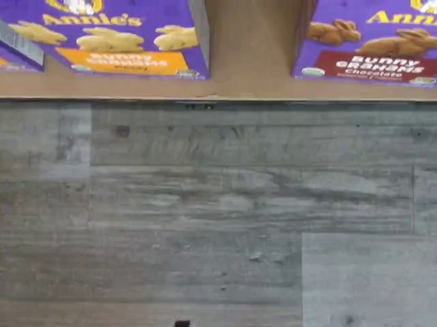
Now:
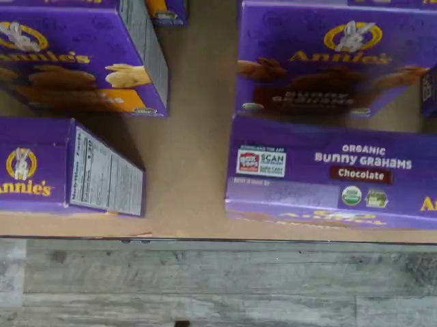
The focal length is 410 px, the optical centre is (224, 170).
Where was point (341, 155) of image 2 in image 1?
out of view
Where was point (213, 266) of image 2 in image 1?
[271, 140]
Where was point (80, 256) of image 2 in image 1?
[143, 131]
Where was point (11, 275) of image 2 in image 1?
[77, 149]
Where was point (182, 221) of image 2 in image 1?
[247, 83]
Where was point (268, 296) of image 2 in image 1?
[325, 168]
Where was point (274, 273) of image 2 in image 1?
[332, 146]
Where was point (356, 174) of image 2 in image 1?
out of view
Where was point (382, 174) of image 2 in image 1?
out of view
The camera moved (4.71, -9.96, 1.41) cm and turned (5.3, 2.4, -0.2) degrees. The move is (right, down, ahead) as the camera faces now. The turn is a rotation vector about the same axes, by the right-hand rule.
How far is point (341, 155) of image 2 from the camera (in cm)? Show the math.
Same point in image 1: out of view, so can't triangulate
Depth ≈ 20.8 cm
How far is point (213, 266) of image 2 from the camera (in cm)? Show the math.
Same point in image 1: (271, 140)
Lens distortion: small
With the camera's turn undone = (271, 140) rotated by (-5.3, -2.4, 0.2) degrees = (254, 178)
Shift in y = 178 − 266 = -88 px
Pixels from centre = 178 − 170 = 8 px
Depth = (focal length × move down − pixels from centre × move ahead) ÷ shift = (410 × (-9.96) − 8 × 1.41) ÷ (-88) = (-4083.6 − 11.28) ÷ (-88) = -4094.88 ÷ (-88) = 46.5 cm
